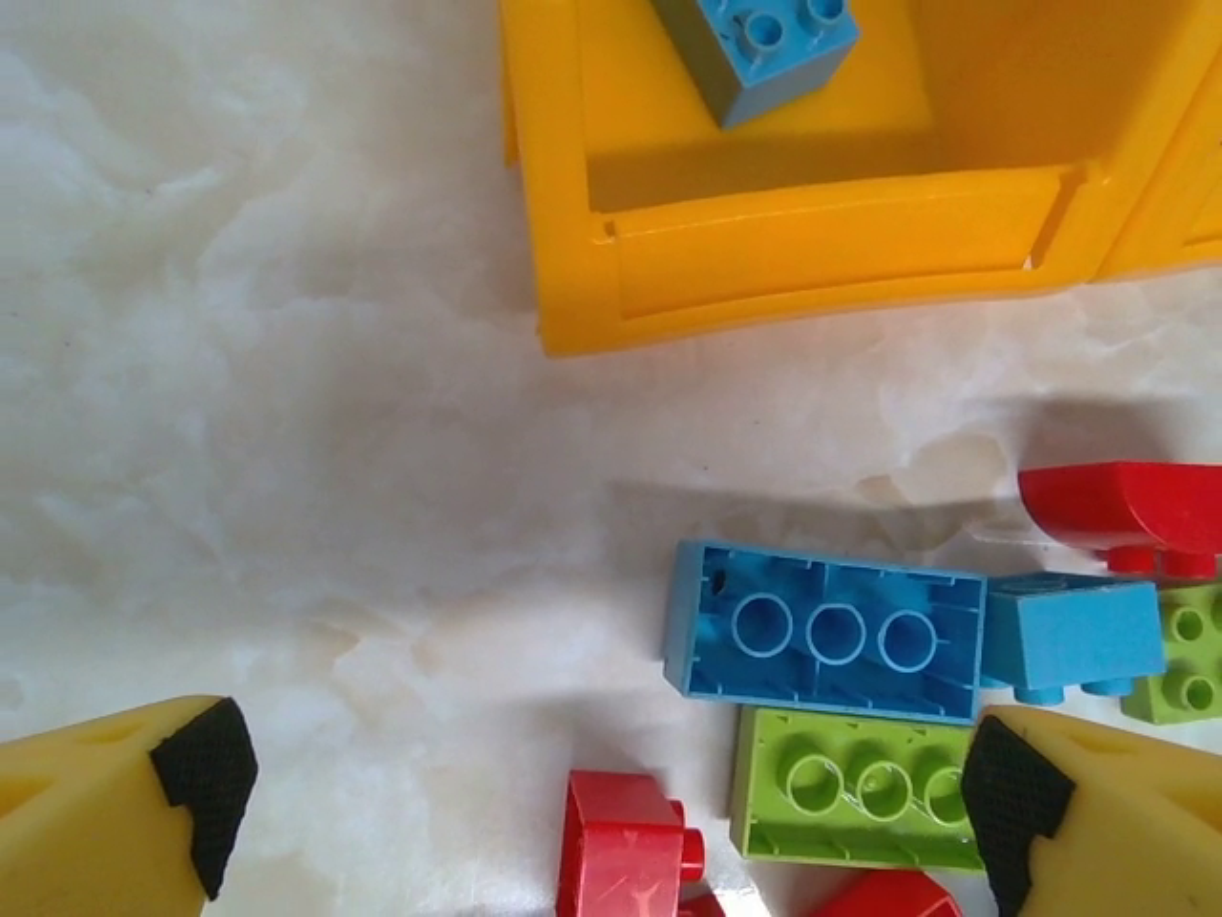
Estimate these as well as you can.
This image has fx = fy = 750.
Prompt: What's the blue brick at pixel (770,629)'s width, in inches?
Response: Maybe 1.3 in.

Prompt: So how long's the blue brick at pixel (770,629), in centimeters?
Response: Probably 6.6 cm.

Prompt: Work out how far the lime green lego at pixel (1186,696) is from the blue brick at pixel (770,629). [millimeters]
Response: Somewhere around 111 mm.

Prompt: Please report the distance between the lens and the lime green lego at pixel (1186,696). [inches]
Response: Looks like 7.1 in.

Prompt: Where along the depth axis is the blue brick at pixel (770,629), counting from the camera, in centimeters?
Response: 15.8 cm or so.

